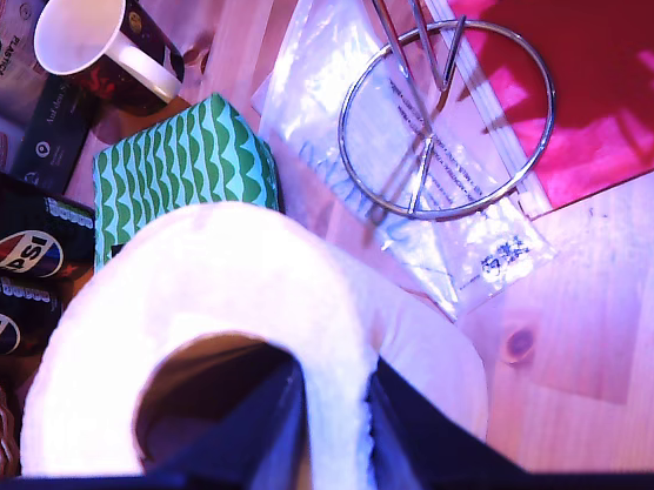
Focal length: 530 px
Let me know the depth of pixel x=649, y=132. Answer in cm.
30.2 cm
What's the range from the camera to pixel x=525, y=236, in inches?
12.3 in
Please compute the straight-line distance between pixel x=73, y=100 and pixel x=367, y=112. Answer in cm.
24.7 cm
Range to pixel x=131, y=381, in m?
0.120 m
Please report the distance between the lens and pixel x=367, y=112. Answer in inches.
14.5 in
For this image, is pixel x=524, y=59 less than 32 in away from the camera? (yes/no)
yes
